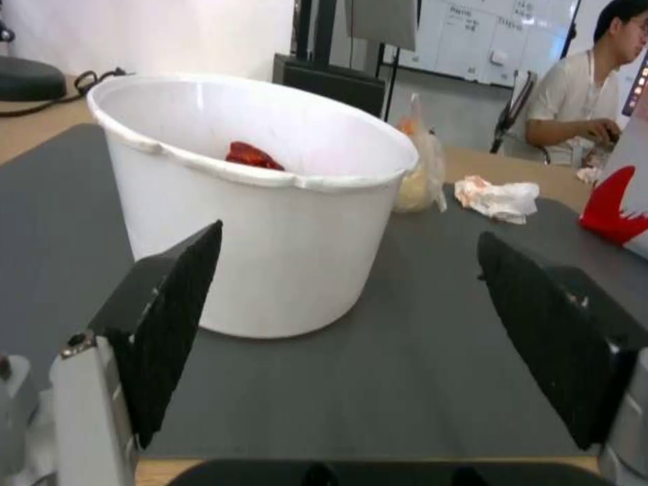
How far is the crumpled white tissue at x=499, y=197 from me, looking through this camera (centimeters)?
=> Approx. 44.7 cm.
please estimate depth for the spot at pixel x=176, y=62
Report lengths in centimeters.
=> Approx. 69.0 cm.
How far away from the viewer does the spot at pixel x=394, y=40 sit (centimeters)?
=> Approx. 172.4 cm.
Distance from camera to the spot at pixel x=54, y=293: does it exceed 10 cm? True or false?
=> True.
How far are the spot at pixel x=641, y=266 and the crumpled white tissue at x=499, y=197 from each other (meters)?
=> Approx. 0.189 m.
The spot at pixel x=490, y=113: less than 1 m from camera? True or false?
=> False.
